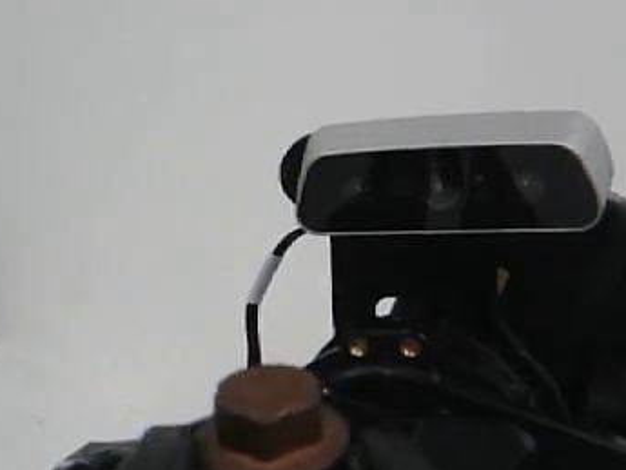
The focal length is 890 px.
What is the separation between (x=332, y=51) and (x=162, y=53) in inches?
4.90

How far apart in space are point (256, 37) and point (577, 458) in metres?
0.476

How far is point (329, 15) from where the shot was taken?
0.610 meters

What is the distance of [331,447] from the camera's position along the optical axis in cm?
11.6

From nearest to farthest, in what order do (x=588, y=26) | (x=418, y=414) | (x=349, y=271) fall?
1. (x=418, y=414)
2. (x=349, y=271)
3. (x=588, y=26)

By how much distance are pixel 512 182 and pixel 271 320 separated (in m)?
0.520

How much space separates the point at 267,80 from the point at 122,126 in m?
0.118

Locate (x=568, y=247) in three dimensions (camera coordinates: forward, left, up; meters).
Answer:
(0.237, -0.066, -0.003)

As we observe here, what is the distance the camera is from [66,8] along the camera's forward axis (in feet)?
2.115

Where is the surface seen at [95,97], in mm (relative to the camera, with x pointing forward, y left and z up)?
(662, 163, 103)

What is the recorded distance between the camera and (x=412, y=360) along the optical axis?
8.27 inches

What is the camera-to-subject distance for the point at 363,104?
2.042 ft

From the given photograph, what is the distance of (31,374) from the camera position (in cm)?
76.5

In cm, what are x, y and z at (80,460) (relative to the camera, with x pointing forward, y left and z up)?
(22.1, 5.8, -5.6)

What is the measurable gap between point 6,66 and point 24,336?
0.737ft

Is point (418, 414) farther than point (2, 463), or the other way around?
point (2, 463)

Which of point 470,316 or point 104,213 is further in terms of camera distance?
point 104,213

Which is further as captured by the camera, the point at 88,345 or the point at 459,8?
the point at 88,345

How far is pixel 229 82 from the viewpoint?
63.9 cm

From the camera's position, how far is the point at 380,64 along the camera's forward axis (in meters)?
0.615

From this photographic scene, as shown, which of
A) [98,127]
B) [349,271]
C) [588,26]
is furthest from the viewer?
[98,127]

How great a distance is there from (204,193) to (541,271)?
1.500 ft

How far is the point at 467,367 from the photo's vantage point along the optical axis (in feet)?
0.730
